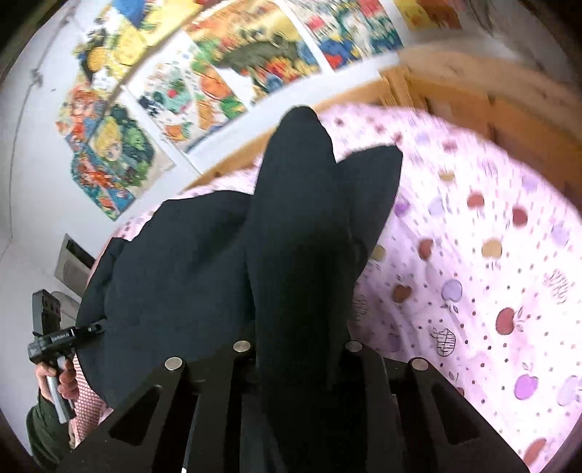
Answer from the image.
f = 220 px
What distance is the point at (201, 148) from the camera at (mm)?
approx. 633 mm
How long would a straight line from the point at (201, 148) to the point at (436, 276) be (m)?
approx. 0.718 m
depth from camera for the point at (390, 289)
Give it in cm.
approx. 15.3 cm
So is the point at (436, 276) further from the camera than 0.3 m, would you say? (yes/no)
no
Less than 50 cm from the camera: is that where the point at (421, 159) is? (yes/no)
yes
